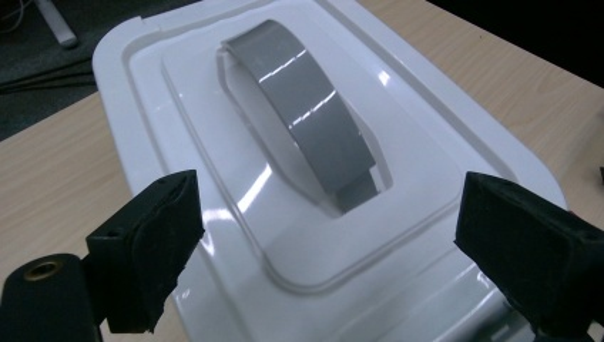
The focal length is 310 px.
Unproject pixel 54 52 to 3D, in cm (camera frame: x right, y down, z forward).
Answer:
(-107.1, -51.6, 132.8)

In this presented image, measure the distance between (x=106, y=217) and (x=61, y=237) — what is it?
1.46 inches

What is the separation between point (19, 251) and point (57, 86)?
1.29 meters

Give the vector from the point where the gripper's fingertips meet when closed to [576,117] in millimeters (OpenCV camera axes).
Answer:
(286, -65, 217)

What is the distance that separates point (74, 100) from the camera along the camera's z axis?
3.898ft

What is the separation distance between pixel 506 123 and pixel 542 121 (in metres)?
0.04

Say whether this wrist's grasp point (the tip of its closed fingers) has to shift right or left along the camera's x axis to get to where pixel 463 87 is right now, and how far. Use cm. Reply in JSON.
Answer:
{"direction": "right", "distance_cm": 17.5}

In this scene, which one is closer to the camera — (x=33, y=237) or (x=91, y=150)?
(x=33, y=237)

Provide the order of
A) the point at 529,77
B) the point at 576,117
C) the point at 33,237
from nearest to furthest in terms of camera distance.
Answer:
the point at 33,237, the point at 576,117, the point at 529,77

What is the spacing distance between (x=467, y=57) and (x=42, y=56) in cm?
165.5

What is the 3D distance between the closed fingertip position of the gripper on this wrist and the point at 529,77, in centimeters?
37.7

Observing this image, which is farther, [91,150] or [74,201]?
[91,150]

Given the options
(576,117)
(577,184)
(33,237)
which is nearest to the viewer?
(33,237)

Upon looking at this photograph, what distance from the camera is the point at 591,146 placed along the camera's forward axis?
1.024ft

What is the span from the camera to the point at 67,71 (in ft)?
4.16

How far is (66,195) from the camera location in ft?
0.93

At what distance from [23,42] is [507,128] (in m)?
1.86

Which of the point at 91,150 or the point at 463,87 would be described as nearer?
the point at 91,150

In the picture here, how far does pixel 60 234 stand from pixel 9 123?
4.098 feet

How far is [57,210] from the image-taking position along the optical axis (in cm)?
27.5

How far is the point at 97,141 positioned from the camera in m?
0.31

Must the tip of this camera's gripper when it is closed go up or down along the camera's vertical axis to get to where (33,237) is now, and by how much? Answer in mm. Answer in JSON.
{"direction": "down", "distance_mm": 49}

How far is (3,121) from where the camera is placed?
1.13 metres

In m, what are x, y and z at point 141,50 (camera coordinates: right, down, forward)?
(-0.135, -0.102, 0.259)

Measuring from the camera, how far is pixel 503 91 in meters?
0.35

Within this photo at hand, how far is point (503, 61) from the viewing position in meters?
0.37

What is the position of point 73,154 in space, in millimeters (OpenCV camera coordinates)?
(-228, -17, 305)
